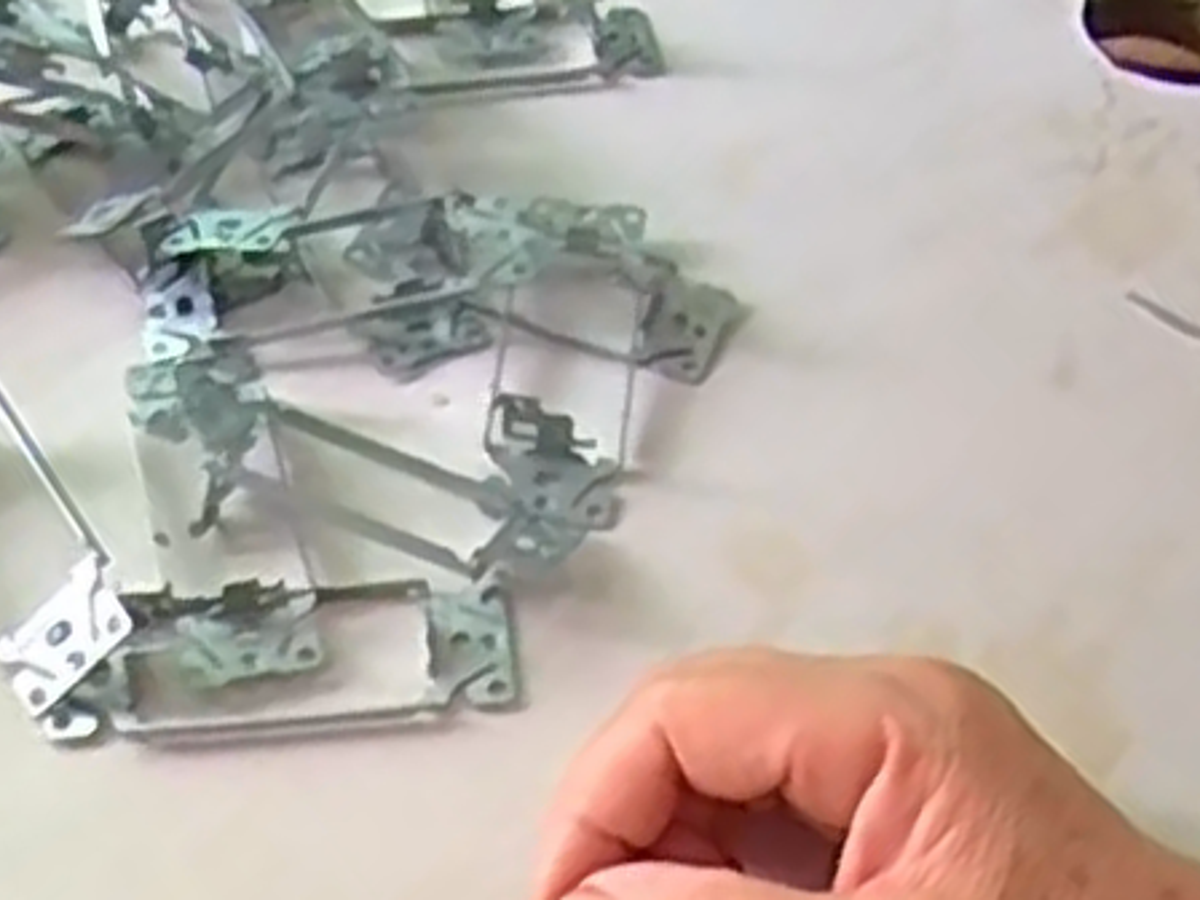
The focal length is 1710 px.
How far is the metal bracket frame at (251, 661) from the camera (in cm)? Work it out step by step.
Edge pixels: (39, 718), (521, 682)
Real span ≈ 11.1 cm
Span in the image = √((521 - 39)² + (718 - 682)²) = 483 px
Depth = focal length × real span / span in the image = 1710 × 11.1 / 483 = 39.3 cm
